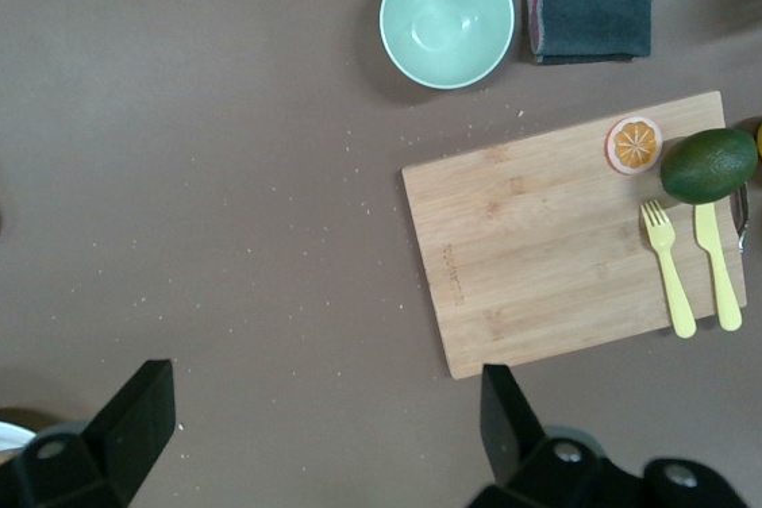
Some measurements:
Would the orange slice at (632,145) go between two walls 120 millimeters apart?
Yes.

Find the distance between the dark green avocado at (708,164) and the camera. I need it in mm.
About 470 millimeters.

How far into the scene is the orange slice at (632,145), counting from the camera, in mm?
About 521 millimeters.

